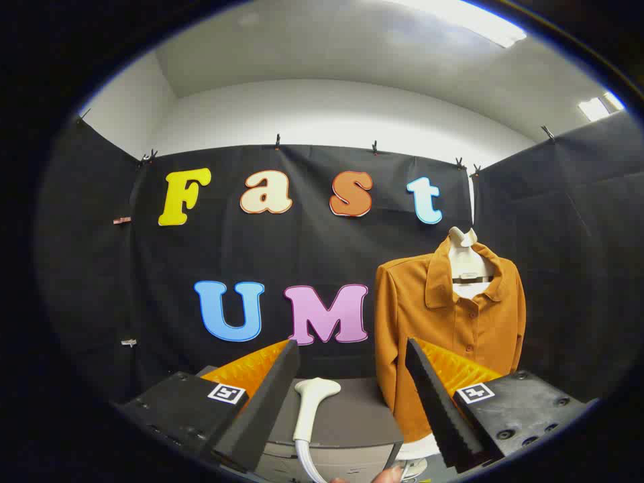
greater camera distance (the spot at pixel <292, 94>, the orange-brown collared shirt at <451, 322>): the spot at pixel <292, 94>
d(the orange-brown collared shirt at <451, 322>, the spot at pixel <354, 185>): 0.829 m
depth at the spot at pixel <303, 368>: 0.858 m
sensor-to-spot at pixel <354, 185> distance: 1.022 m
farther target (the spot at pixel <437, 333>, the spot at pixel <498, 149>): the spot at pixel <498, 149>
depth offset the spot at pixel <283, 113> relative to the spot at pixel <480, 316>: 0.735 m
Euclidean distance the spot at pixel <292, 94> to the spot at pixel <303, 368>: 1.827 m
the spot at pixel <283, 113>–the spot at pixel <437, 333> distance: 1.427 m
